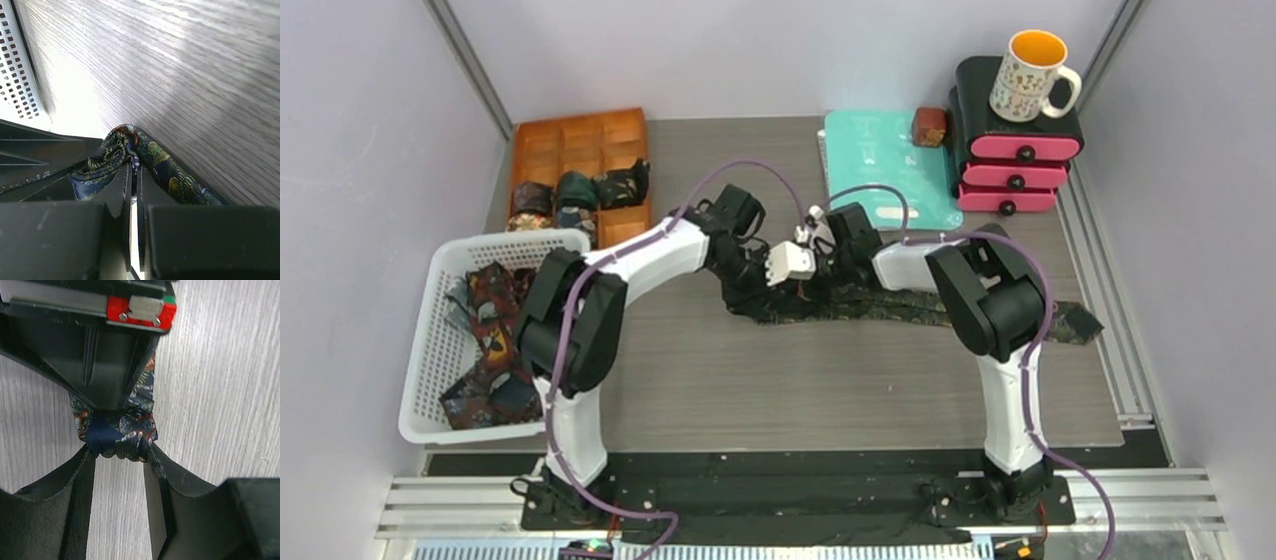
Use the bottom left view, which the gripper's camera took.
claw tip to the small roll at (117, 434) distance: 24 mm
